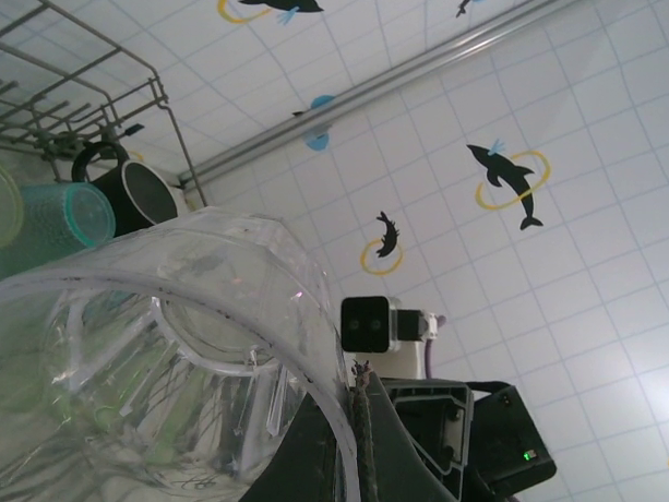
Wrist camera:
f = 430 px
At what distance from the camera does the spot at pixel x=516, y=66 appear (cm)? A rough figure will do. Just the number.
75
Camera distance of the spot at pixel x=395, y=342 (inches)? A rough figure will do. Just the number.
12
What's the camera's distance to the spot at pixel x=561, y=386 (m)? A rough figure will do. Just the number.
0.73
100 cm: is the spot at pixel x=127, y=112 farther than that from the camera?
No.
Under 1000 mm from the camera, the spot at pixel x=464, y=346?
Yes.
